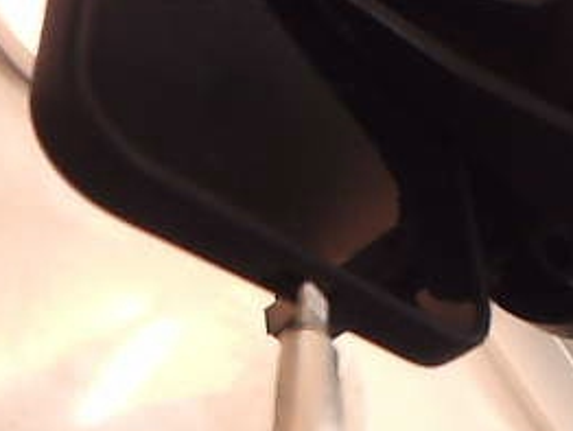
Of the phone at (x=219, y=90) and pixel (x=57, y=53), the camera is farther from the phone at (x=219, y=90).
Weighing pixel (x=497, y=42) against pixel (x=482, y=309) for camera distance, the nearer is pixel (x=482, y=309).
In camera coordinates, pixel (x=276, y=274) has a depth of 0.134 meters.
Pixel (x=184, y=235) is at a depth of 0.127 meters.
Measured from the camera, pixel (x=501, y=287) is 0.226 meters away.
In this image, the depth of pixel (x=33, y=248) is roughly 0.442 meters.
